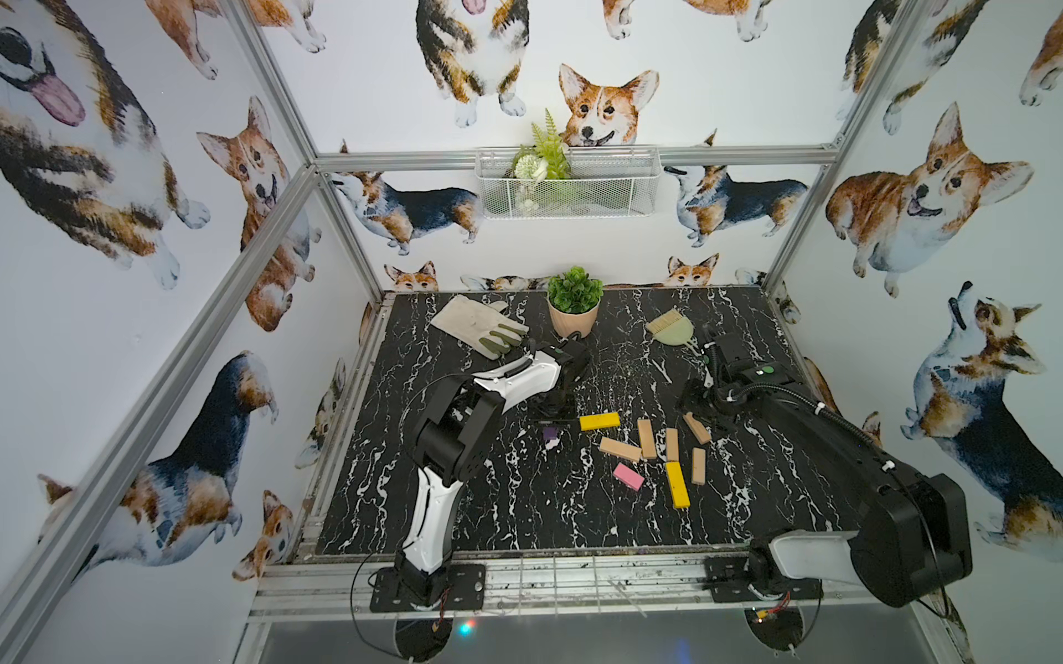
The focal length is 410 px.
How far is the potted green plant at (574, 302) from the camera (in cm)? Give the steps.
Physical size ≈ 12.9 cm
Edge pixels: (548, 302), (599, 302)
Size in pixels = 599 - 548 = 51 px
Depth = focal length · physical size / size in pixels = 410 · 12.9 / 51 = 103.7 cm
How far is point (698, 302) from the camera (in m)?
1.219
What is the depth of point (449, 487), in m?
0.548
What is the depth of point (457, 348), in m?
1.112
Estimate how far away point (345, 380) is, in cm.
109.6
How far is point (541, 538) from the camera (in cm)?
80.9
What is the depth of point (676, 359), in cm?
108.2
